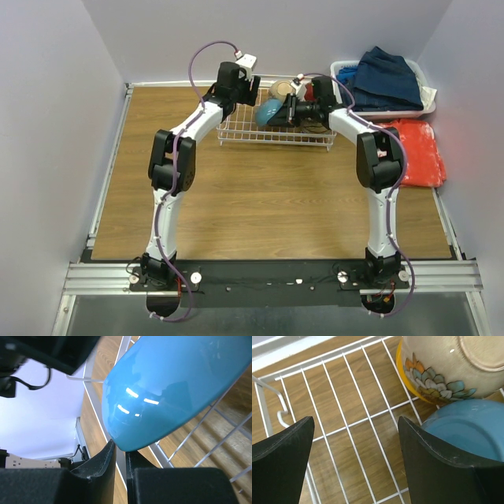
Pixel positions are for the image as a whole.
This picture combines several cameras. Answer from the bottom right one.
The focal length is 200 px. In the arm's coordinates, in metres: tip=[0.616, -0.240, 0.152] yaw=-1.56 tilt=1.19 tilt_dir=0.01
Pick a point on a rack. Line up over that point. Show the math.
Rack: at (352, 384)
Spot straight below the gripper: (359, 439)
Error right in the picture ≈ -0.010 m
Error up in the picture ≈ 0.076 m
Picture right, in the arm's axes = (cos(yaw), sin(yaw)) = (cos(-1.56), sin(-1.56)) = (0.011, -1.000)
Picture up, in the arm's axes = (-sin(yaw), cos(yaw)) = (1.000, 0.011)
Move = error right × picture right + error up × picture up = -0.010 × (0.011, -1.000) + 0.076 × (1.000, 0.011) = (0.076, 0.011) m
Goal = tip + move = (0.616, -0.240) + (0.076, 0.011) = (0.692, -0.229) m
Length of the move = √(0.076² + 0.011²) = 0.077 m
Lined up to begin with (within 0.02 m)? 0.077 ≥ 0.02, so no
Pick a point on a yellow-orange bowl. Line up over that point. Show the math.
Yellow-orange bowl: at (401, 369)
Spot straight below the gripper: (359, 439)
Error right in the picture ≈ 0.048 m
Error up in the picture ≈ 0.068 m
Picture right, in the arm's axes = (cos(yaw), sin(yaw)) = (cos(-1.56), sin(-1.56)) = (0.011, -1.000)
Picture up, in the arm's axes = (-sin(yaw), cos(yaw)) = (1.000, 0.011)
Move = error right × picture right + error up × picture up = 0.048 × (0.011, -1.000) + 0.068 × (1.000, 0.011) = (0.069, -0.047) m
Goal = tip + move = (0.616, -0.240) + (0.069, -0.047) = (0.685, -0.287) m
Length of the move = √(0.069² + (-0.047)²) = 0.083 m
Lined up to begin with (within 0.02 m)? 0.083 ≥ 0.02, so no
